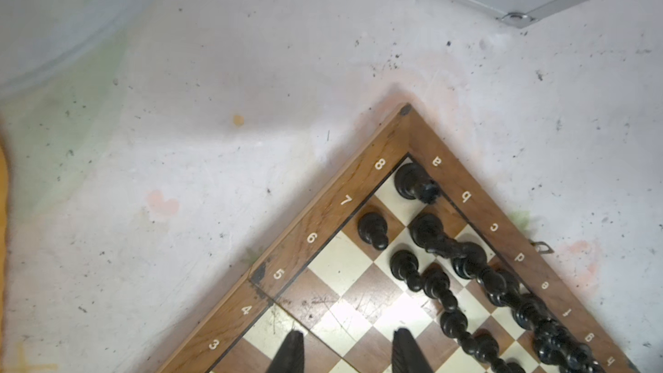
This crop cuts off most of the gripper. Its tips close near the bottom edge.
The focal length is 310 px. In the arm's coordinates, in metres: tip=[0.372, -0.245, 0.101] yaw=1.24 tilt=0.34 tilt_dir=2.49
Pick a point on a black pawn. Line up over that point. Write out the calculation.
Black pawn: pixel (371, 225)
Spot straight below the gripper: (332, 255)
Error right in the picture ≈ 0.020 m
Error up in the picture ≈ 0.016 m
Picture right, in the arm's axes = (cos(yaw), sin(yaw)) = (cos(1.24), sin(1.24)) = (0.325, 0.946)
Picture up, in the arm's axes = (-sin(yaw), cos(yaw)) = (-0.946, 0.325)
Move = error right × picture right + error up × picture up = 0.020 × (0.325, 0.946) + 0.016 × (-0.946, 0.325) = (-0.009, 0.024) m
New position = tip + move = (0.372, -0.245) + (-0.009, 0.024) = (0.363, -0.221) m
Distance to move = √((-0.009)² + 0.024²) = 0.026 m
Lined up before moving (within 0.02 m)? 0.026 ≥ 0.02, so no
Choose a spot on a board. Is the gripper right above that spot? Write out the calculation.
Board: pixel (319, 286)
Spot straight below the gripper: (332, 255)
Error right in the picture ≈ -0.007 m
Error up in the picture ≈ -0.016 m
Picture right, in the arm's axes = (cos(yaw), sin(yaw)) = (cos(1.24), sin(1.24)) = (0.325, 0.946)
Picture up, in the arm's axes = (-sin(yaw), cos(yaw)) = (-0.946, 0.325)
Move = error right × picture right + error up × picture up = -0.007 × (0.325, 0.946) + (-0.016) × (-0.946, 0.325) = (0.013, -0.012) m
New position = tip + move = (0.372, -0.245) + (0.013, -0.012) = (0.385, -0.257) m
Distance to move = √(0.013² + (-0.012)²) = 0.018 m
Lined up (within 0.02 m)? 0.018 < 0.02, so yes
